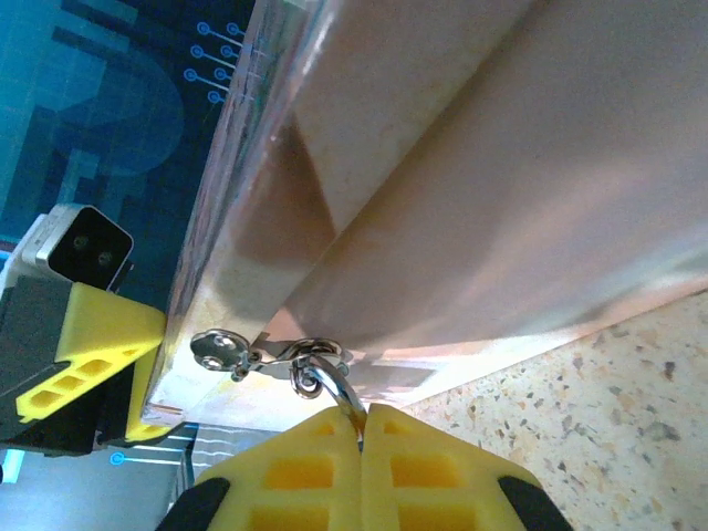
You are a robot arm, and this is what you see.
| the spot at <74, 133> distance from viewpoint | 0.576 m. |
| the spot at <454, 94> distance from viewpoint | 0.048 m. |
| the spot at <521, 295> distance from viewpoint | 0.087 m. |
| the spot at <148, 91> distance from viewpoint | 0.611 m. |
